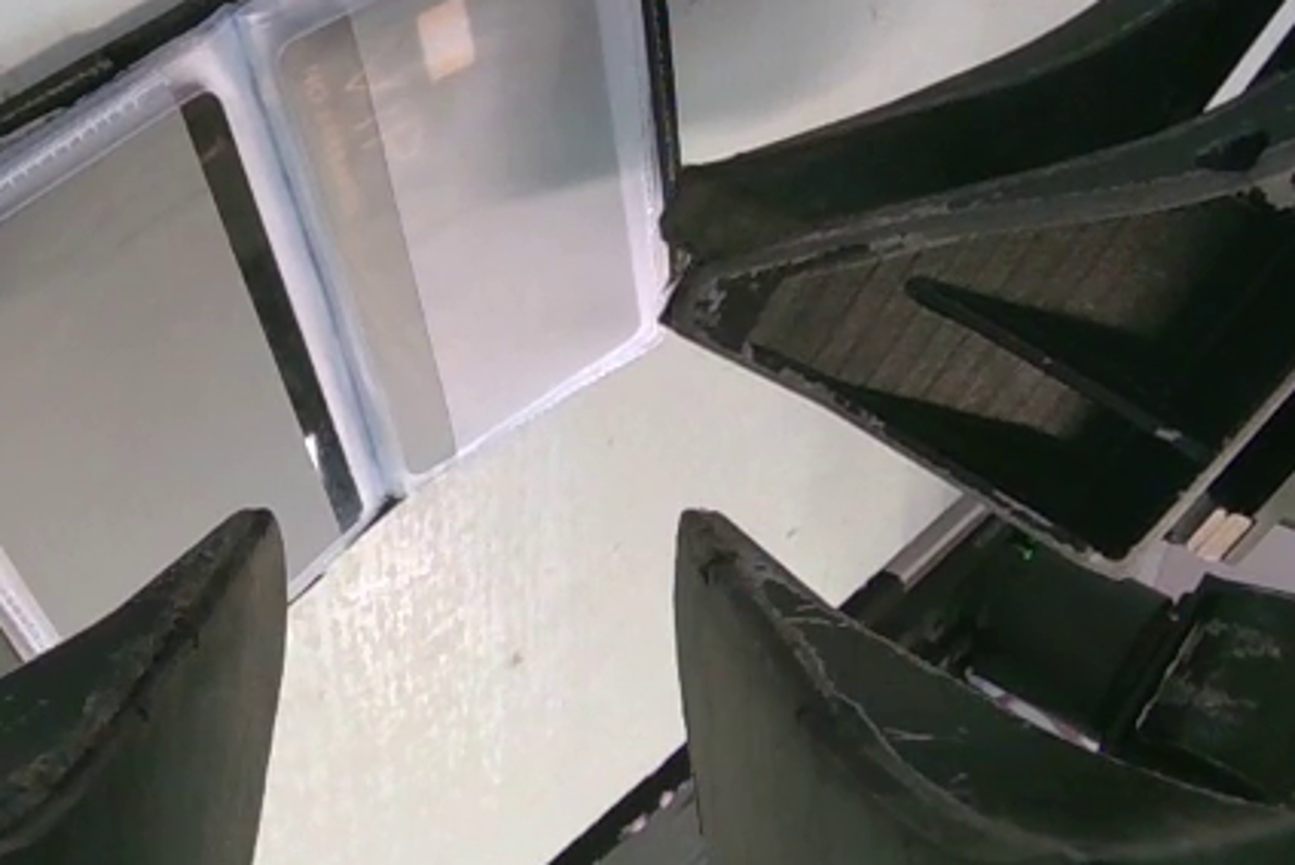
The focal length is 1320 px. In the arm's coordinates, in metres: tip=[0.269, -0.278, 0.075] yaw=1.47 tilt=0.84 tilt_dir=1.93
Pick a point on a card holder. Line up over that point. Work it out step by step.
Card holder: pixel (279, 255)
Where the gripper would land: (167, 348)
Error right in the image ≈ 0.020 m
Error up in the image ≈ 0.007 m
Image right, in the arm's axes = (cos(yaw), sin(yaw)) = (cos(1.47), sin(1.47)) = (0.101, 0.995)
Image up, in the arm's axes = (-sin(yaw), cos(yaw)) = (-0.995, 0.101)
Move = error right × image right + error up × image up = 0.020 × (0.101, 0.995) + 0.007 × (-0.995, 0.101) = (-0.005, 0.021) m
New position = tip + move = (0.269, -0.278) + (-0.005, 0.021) = (0.264, -0.257) m
Length of the move = √((-0.005)² + 0.021²) = 0.022 m
Lined up before the move (within 0.02 m)? 0.022 ≥ 0.02, so no
